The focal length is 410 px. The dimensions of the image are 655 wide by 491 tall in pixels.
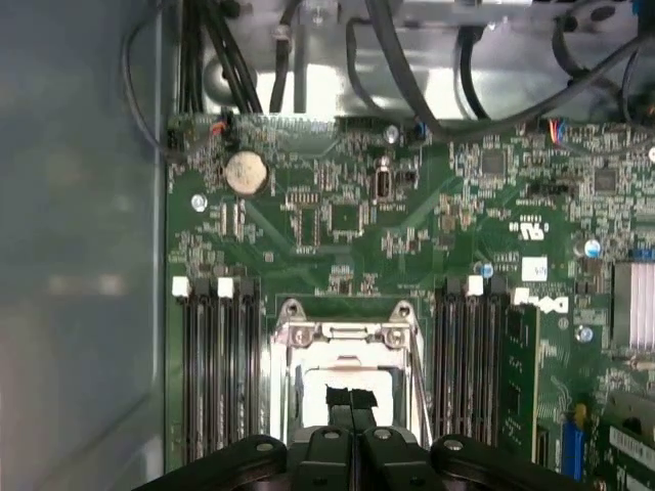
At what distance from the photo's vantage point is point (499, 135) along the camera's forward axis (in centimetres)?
20.6

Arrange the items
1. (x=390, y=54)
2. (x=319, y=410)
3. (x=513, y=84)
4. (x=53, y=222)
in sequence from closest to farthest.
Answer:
1. (x=53, y=222)
2. (x=390, y=54)
3. (x=319, y=410)
4. (x=513, y=84)

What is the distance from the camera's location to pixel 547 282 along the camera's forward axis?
0.207 metres

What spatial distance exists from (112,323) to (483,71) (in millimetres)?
218

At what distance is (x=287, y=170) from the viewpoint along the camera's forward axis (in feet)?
0.666

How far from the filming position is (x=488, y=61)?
217 millimetres

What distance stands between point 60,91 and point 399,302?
0.531ft

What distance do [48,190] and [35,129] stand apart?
0.056 feet

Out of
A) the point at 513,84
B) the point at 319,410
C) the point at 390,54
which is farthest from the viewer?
the point at 513,84

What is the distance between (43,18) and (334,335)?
161mm

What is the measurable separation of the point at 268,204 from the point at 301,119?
46 millimetres

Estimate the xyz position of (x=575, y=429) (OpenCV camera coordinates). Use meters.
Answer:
(0.126, 0.089, 0.202)

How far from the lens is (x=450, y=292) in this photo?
190mm

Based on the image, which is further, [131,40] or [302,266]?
[302,266]

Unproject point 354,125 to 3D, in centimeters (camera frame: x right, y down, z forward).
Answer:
(1.4, -6.3, 20.2)

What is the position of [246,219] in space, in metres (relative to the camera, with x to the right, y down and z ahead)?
(-0.040, -0.016, 0.203)

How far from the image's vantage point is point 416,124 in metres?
0.200

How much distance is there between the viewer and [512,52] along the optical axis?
21.8 centimetres

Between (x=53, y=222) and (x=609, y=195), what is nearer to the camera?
(x=53, y=222)

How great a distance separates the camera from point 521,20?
0.710 feet

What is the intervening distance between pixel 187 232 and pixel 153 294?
3.4cm

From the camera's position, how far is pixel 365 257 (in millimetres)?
205

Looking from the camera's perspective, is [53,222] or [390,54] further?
[390,54]
